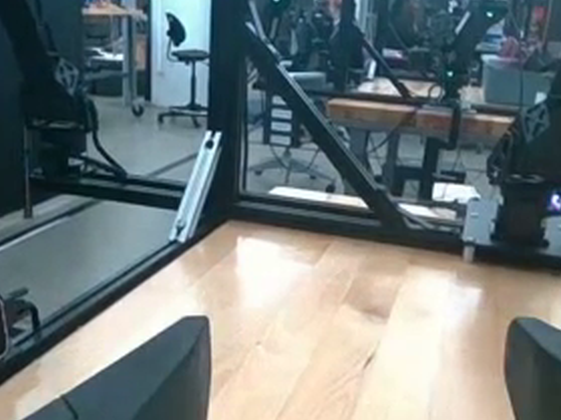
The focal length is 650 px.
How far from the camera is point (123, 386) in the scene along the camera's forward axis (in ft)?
0.257

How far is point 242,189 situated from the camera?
81.8 centimetres

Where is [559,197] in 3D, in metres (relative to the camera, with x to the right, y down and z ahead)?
(0.326, -0.013, 0.752)

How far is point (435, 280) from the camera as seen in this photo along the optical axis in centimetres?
67.5

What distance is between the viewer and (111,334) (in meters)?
0.515

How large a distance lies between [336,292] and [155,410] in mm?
560

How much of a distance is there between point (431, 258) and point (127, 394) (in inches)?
27.30

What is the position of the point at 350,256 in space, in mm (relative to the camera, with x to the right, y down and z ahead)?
(79, 53, 724)

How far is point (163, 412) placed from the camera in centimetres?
8.0

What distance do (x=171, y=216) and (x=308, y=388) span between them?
43.9 cm

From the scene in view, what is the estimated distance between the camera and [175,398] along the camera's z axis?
0.277ft

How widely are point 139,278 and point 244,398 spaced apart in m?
0.221

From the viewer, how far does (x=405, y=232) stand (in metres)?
0.770

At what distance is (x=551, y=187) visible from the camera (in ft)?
2.343

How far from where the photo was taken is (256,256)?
70.4 cm

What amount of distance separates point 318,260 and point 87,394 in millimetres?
639

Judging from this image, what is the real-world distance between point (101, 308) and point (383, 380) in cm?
24.9

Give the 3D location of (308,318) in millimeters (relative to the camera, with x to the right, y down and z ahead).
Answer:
(25, 96, 568)
